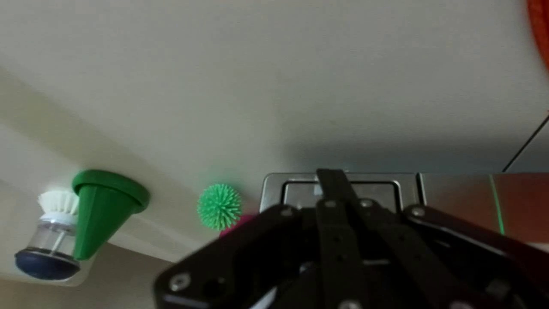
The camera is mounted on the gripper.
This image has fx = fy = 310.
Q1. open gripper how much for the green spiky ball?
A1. I'd estimate 0.036 metres.

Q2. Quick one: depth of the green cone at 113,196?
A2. About 0.286 metres.

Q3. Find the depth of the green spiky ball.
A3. 0.257 metres or so.

